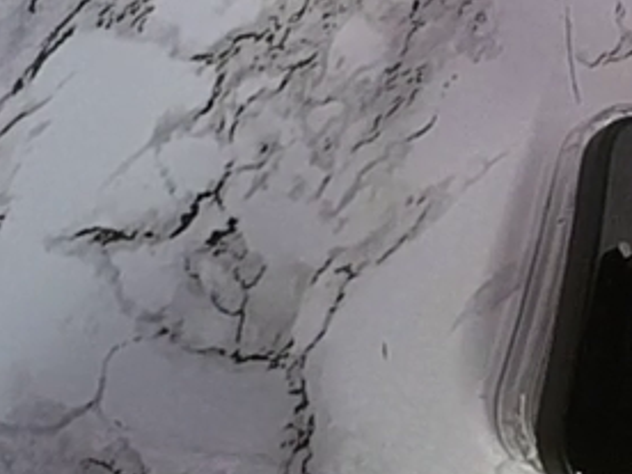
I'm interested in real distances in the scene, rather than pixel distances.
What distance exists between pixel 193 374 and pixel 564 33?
105 millimetres

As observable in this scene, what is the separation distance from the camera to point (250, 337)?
13.8 centimetres

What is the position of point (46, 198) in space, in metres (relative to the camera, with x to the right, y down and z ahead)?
(-0.049, -0.007, 0.134)

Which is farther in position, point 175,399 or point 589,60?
point 589,60

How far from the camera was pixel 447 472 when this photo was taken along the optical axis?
0.142 meters

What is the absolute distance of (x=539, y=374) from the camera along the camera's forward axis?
0.484 ft

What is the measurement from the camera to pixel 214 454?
134 mm

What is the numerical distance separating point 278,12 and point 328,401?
7.5 cm

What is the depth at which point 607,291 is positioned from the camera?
136mm

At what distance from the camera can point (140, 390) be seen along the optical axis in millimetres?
133

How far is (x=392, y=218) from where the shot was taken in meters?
0.146

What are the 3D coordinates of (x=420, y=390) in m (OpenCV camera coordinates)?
(0.020, 0.029, 0.143)

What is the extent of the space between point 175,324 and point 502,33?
89 mm

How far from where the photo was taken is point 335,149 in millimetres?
146

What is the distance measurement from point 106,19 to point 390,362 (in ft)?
0.277

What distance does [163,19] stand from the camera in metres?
0.142

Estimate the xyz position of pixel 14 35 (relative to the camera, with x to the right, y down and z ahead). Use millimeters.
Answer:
(-57, -38, 136)

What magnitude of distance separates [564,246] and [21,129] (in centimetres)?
10.9

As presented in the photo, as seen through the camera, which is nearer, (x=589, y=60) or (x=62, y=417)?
(x=62, y=417)

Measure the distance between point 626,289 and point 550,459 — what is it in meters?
0.035

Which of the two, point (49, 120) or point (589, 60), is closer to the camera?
point (49, 120)
